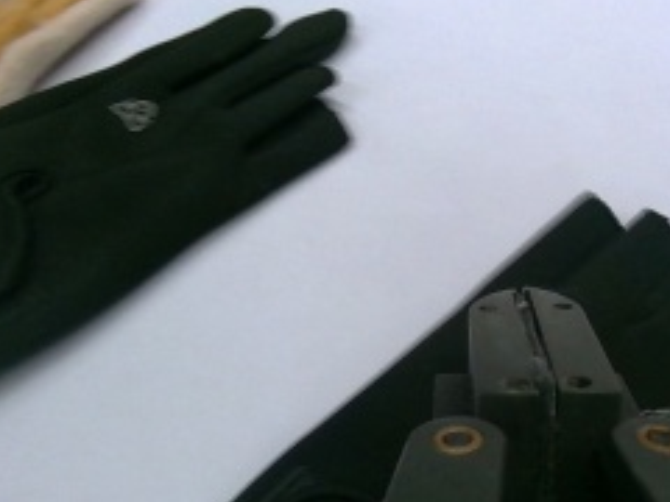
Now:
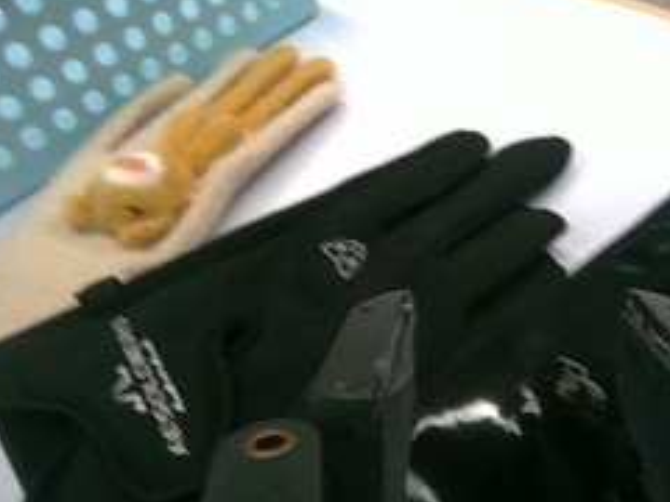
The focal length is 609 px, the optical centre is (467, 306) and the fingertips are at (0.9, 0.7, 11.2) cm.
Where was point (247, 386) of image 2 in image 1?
[41, 222]
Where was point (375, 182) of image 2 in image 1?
[165, 53]
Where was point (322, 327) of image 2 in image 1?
[113, 172]
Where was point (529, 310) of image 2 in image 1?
[304, 150]
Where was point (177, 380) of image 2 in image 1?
out of view
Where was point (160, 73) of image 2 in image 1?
out of view
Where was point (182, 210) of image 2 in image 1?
out of view
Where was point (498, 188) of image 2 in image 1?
[282, 53]
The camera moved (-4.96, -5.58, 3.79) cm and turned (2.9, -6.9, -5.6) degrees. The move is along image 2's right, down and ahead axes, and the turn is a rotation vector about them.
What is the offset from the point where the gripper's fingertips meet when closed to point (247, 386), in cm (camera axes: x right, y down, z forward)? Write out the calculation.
Same point in image 1: (41, 222)
Lens distortion: small
Corrected for the turn = (41, 222) rotated by (-2.9, 6.9, 5.6) degrees = (152, 223)
Parallax in y = 223 - 386 = -163 px
Pixels from centre = 223 - 306 = -83 px
Depth = (focal length * move down - pixels from centre * move ahead) / parallax = (609 * (-5.58) - (-83) * 3.79) / (-163) = (-3398.22 - (-314.57)) / (-163) = -3083.65 / (-163) = 18.9 cm
Right of the camera = (x - centre x) * depth / focal length = (247 - 467) * 18.9 / 609 = -6.8 cm
Down from the camera = (y - centre y) * depth / focal length = (386 - 306) * 18.9 / 609 = 2.5 cm
Offset = (right, down, depth) - fingertips = (-6.8, 2.5, 18.9) - (0.9, 0.7, 11.2) = (-7.7, 1.8, 7.7) cm
Is that point where the fingertips would close? no
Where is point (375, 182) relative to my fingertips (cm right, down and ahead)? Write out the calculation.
Same point in image 1: (165, 53)
Lens distortion: small
Corrected for the turn = (165, 53) rotated by (-2.9, 6.9, 5.6) degrees = (279, 77)
Parallax in y = 77 - 182 = -105 px
Pixels from centre = 77 - 306 = -229 px
Depth = (focal length * move down - pixels from centre * move ahead) / parallax = (609 * (-5.58) - (-229) * 3.79) / (-105) = (-3398.22 - (-867.91)) / (-105) = -2530.31 / (-105) = 24.1 cm
Right of the camera = (x - centre x) * depth / focal length = (375 - 467) * 24.1 / 609 = -3.6 cm
Down from the camera = (y - centre y) * depth / focal length = (182 - 306) * 24.1 / 609 = -4.9 cm
Offset = (right, down, depth) - fingertips = (-3.6, -4.9, 24.1) - (0.9, 0.7, 11.2) = (-4.5, -5.6, 12.9) cm
Is that point where the fingertips would close? no
